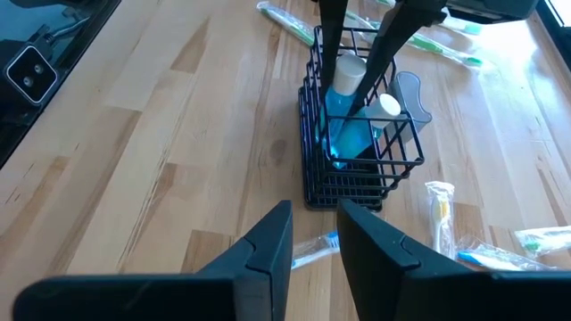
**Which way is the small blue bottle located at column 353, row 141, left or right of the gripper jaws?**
right

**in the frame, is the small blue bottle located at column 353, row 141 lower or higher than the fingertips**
higher

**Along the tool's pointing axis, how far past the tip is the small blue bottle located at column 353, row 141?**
16 centimeters

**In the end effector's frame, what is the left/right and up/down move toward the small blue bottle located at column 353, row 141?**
right by 5 centimeters, down by 2 centimeters

